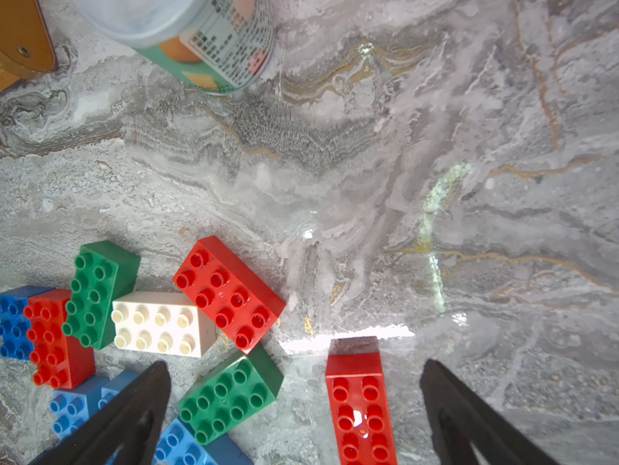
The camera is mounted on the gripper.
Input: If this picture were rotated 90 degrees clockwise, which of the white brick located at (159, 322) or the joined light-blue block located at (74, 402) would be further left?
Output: The joined light-blue block
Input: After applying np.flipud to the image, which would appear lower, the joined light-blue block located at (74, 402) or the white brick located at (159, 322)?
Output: The white brick
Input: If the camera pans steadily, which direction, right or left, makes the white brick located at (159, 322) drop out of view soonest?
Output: Right
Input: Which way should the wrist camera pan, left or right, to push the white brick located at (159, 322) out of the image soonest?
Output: Right
